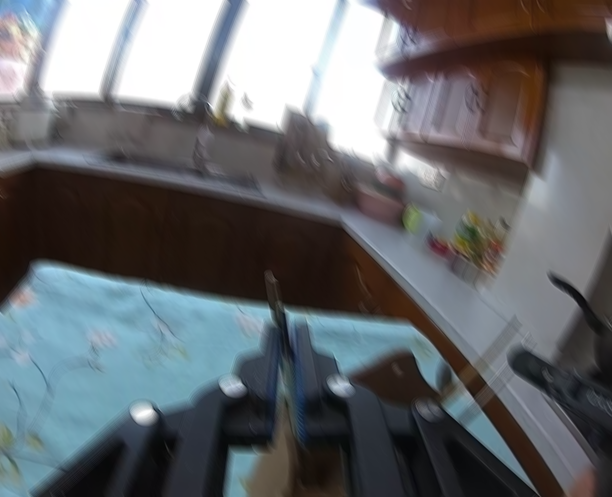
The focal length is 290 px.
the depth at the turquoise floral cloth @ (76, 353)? 25.7cm
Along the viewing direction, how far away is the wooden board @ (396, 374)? 18.7cm
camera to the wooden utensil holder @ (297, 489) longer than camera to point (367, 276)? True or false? false
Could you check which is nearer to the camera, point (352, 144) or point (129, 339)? point (129, 339)
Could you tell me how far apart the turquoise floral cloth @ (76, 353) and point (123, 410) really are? 10.5cm
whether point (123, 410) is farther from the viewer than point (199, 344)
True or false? false
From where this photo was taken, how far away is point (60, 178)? 85.8cm
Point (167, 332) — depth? 36.6cm
